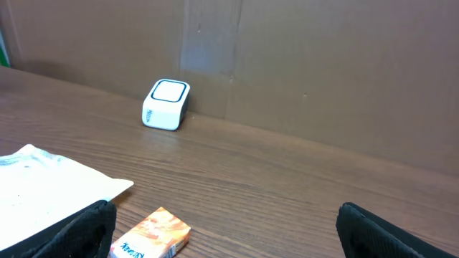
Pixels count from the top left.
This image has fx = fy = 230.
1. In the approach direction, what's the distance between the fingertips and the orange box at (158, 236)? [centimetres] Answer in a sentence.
To be level with the orange box at (158, 236), the gripper must still advance 11.2 cm.
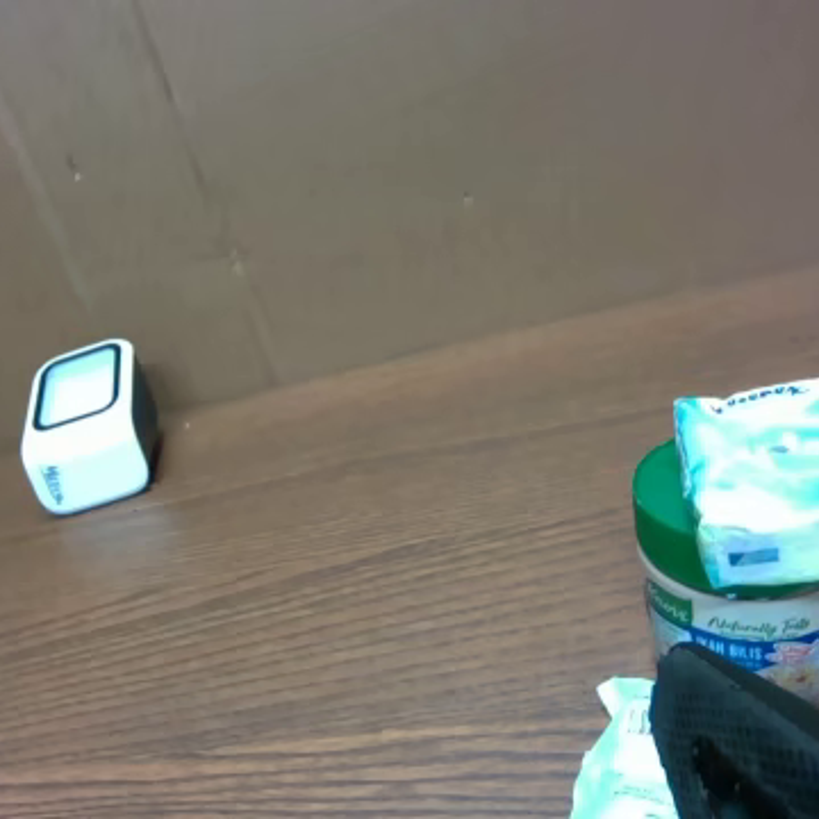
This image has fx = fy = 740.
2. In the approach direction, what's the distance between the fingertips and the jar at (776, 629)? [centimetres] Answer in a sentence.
To be level with the jar at (776, 629), the gripper must still advance 9.9 cm.
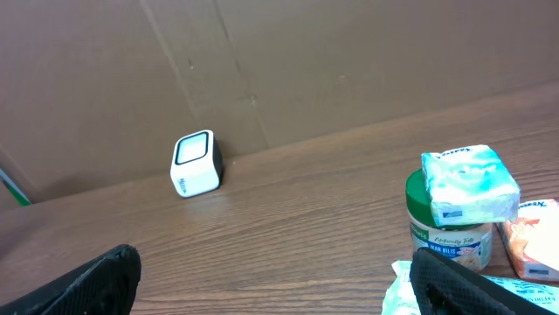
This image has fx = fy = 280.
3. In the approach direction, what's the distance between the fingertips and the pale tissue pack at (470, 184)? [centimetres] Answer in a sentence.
To be level with the pale tissue pack at (470, 184), the gripper must still advance 10.2 cm.
